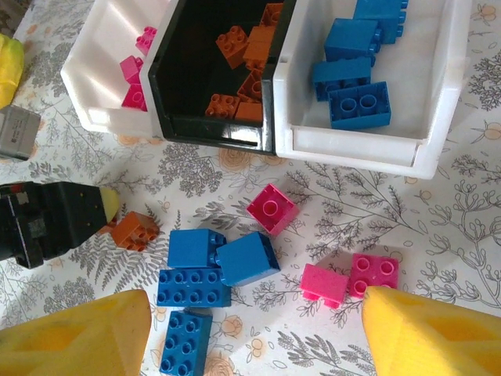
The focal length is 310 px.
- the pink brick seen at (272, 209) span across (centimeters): 4
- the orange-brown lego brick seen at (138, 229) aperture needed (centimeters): 4
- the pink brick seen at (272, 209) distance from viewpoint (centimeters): 26
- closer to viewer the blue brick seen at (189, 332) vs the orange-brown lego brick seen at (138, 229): blue brick
